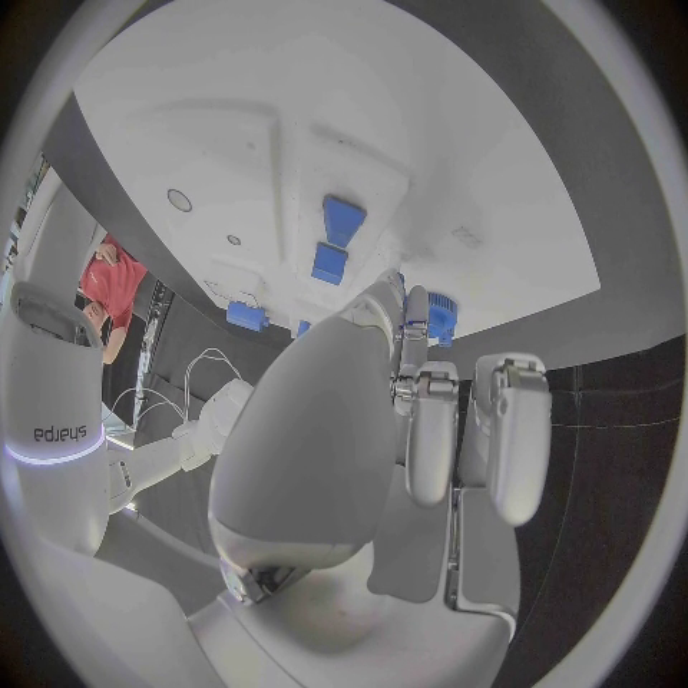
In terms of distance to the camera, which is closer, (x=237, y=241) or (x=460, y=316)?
(x=237, y=241)

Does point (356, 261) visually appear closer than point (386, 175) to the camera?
No

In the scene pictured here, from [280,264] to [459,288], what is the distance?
0.159 m

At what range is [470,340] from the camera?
0.744ft

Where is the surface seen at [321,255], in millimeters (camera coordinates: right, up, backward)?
(-17, 49, -126)

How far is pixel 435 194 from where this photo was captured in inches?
3.30

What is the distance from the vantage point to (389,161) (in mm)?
75

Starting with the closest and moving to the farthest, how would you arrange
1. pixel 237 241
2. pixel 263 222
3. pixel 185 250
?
1. pixel 263 222
2. pixel 237 241
3. pixel 185 250

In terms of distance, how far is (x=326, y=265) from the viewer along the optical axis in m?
0.126

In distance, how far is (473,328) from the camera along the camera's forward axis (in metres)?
0.202

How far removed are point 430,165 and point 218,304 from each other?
15.97 inches

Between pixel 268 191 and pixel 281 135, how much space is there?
0.029 metres

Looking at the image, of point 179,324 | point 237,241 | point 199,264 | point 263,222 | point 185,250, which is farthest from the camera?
point 179,324

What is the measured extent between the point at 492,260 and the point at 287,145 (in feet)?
0.454

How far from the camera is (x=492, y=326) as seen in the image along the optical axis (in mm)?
181

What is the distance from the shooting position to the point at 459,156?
0.206 ft

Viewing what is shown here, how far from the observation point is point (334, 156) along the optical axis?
7.4cm

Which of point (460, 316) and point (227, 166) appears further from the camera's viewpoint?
point (460, 316)

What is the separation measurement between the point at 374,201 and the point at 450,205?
0.042m

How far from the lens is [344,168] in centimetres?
7.7

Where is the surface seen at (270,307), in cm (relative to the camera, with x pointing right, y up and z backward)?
(-12.2, 4.9, -29.2)

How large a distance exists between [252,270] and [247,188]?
0.114 m

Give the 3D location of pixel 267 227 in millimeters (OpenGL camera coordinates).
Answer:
(-56, 67, -121)
